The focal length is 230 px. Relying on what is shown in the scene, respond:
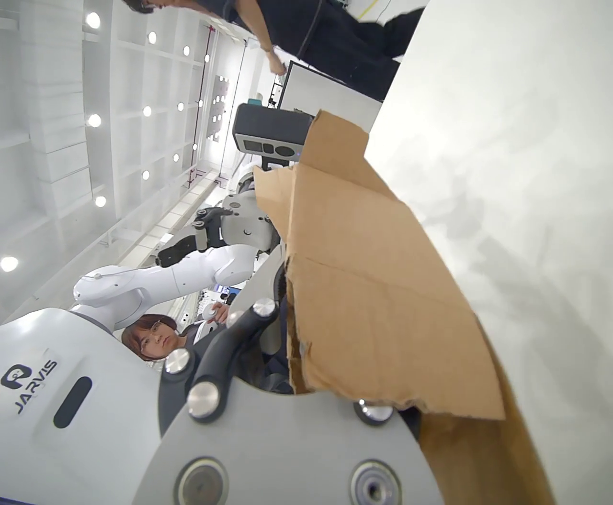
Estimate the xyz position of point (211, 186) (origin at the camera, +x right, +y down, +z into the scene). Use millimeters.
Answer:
(-2521, -1613, 6715)

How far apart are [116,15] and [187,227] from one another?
616.4cm

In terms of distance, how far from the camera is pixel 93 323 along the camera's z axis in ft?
1.328

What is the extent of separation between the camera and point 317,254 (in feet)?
0.265

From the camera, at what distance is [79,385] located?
0.303 metres

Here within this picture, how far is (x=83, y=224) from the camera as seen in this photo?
4.347 meters

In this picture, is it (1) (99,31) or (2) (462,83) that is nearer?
(2) (462,83)

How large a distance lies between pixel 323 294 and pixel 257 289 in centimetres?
3.6

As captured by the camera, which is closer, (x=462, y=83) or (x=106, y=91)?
(x=462, y=83)

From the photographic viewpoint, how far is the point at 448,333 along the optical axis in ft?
0.245

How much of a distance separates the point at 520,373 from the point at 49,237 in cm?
582.2

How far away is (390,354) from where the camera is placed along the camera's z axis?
63 millimetres

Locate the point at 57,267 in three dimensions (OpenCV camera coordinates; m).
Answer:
(-4.438, 0.480, 3.985)

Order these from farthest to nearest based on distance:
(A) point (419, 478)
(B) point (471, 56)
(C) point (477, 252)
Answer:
(B) point (471, 56) > (C) point (477, 252) > (A) point (419, 478)

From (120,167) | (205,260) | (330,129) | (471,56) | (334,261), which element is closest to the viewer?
(334,261)

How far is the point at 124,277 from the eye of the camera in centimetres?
48.4

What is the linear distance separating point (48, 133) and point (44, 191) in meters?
0.981

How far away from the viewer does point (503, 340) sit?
16.9 cm

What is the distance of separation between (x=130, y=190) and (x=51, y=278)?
237.8 cm

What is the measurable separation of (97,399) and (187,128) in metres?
7.588

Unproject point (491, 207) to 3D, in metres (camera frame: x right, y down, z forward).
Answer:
(0.187, -0.032, 0.208)

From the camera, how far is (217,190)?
6627 mm

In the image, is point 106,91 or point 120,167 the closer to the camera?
point 106,91
